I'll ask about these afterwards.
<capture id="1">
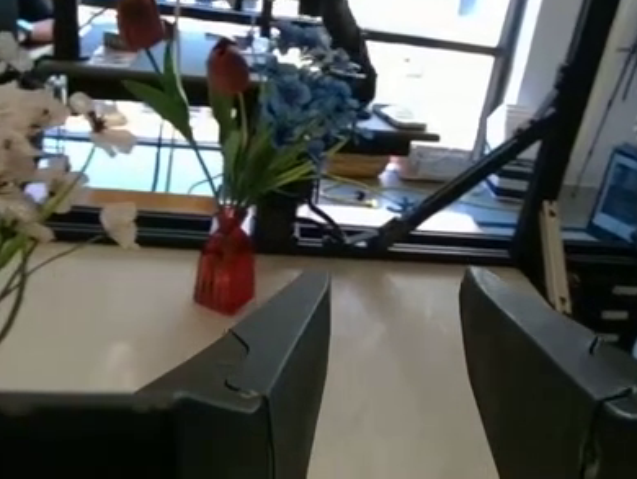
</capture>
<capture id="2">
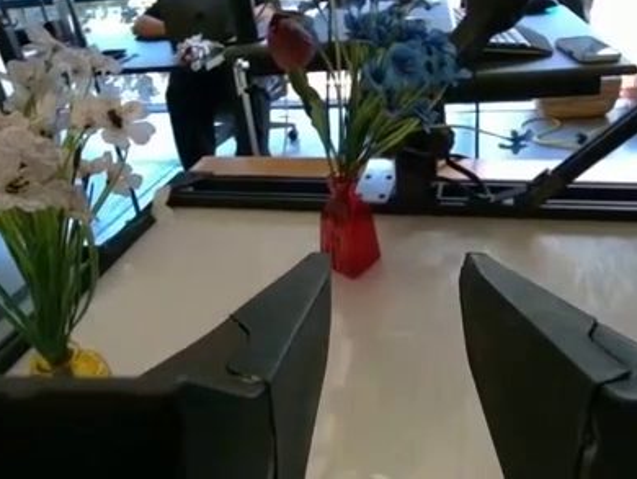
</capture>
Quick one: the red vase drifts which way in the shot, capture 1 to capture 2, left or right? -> right
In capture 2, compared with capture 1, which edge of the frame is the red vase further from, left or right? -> left
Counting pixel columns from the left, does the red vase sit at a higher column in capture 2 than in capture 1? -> yes
